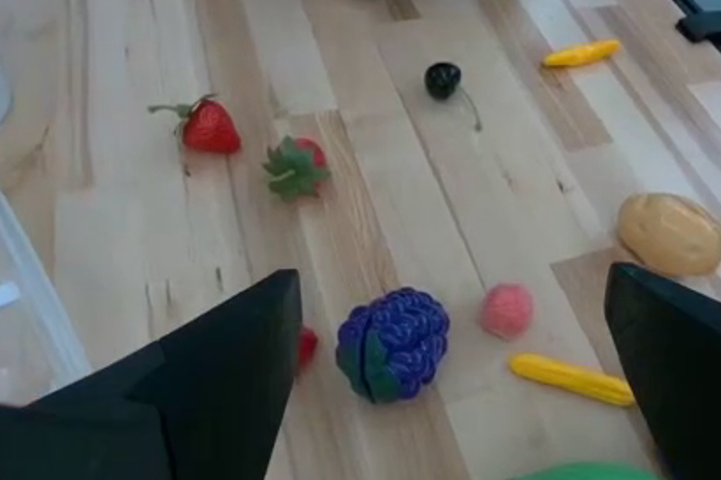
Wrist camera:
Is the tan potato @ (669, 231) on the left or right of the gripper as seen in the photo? right
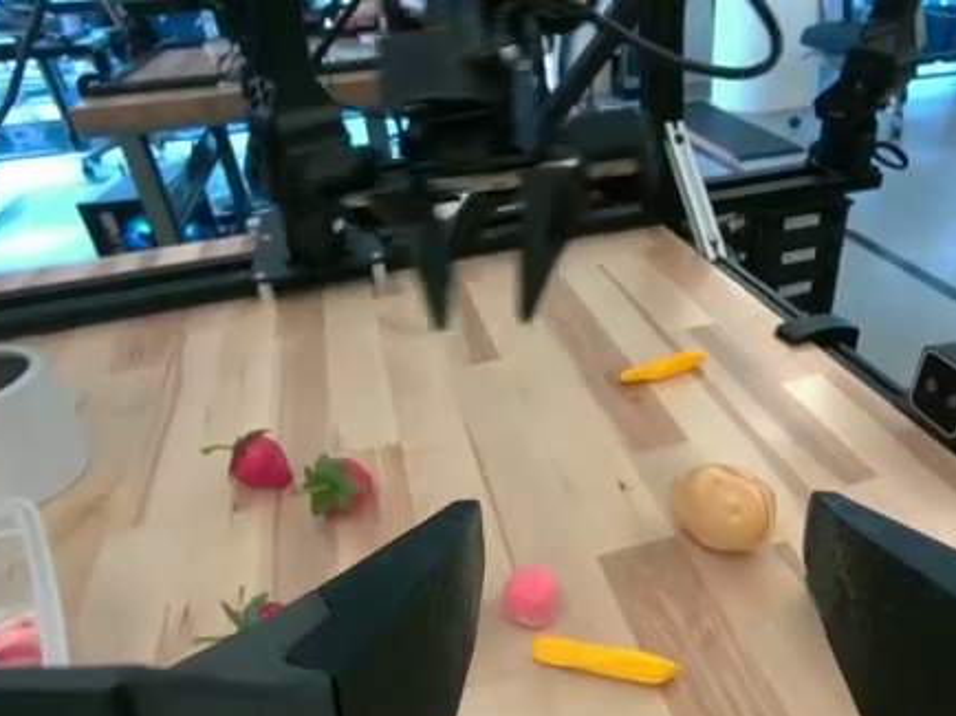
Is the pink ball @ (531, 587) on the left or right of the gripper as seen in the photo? left
